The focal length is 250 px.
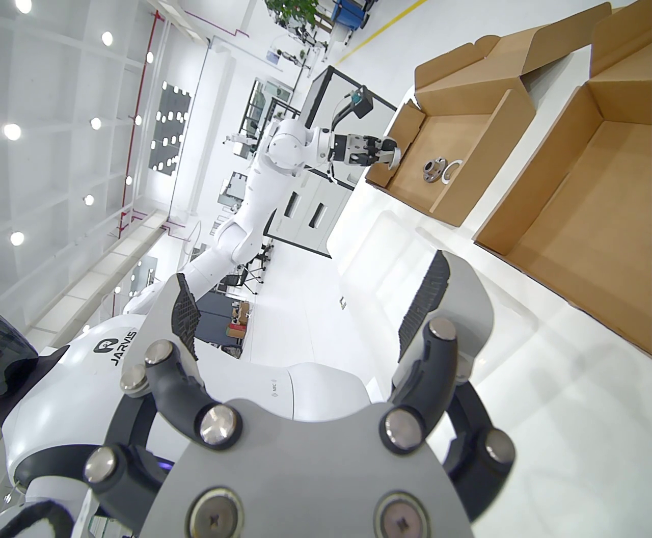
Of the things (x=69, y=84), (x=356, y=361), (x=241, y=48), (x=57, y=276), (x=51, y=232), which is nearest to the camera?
(x=356, y=361)

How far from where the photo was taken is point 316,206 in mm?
1192

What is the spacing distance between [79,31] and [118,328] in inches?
197.01

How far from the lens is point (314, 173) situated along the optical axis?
3.574 ft

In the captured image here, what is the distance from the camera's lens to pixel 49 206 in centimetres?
356.2

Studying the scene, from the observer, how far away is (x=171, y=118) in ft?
17.530

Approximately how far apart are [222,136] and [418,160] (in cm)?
612.4

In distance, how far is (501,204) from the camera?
291 mm

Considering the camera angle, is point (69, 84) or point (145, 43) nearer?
point (69, 84)

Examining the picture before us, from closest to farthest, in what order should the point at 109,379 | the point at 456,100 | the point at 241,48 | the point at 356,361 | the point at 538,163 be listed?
the point at 538,163 < the point at 109,379 < the point at 456,100 < the point at 356,361 < the point at 241,48

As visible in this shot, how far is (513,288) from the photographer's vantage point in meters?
0.311

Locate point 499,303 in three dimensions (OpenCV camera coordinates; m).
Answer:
(0.258, 0.057, 0.321)

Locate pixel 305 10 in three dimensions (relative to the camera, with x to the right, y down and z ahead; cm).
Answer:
(-9.7, -415.4, 375.9)

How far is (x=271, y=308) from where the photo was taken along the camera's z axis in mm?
4450

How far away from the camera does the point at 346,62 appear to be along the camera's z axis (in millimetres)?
4432

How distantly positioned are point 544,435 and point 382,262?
380 mm

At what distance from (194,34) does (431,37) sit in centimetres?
482.1

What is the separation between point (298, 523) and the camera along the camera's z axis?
4.3 centimetres

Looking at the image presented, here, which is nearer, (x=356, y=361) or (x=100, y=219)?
(x=356, y=361)

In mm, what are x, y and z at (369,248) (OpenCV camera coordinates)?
(119, -29, 517)

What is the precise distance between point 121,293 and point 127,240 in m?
1.246

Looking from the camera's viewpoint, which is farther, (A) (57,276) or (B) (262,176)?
(A) (57,276)

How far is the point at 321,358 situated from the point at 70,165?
496.8cm
